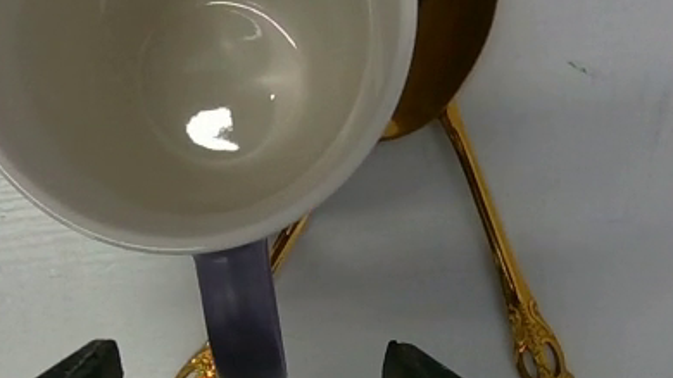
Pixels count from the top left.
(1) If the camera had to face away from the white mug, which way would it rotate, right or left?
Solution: right
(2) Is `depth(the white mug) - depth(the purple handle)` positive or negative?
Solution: positive
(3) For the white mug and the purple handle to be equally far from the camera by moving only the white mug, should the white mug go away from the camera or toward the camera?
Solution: toward the camera
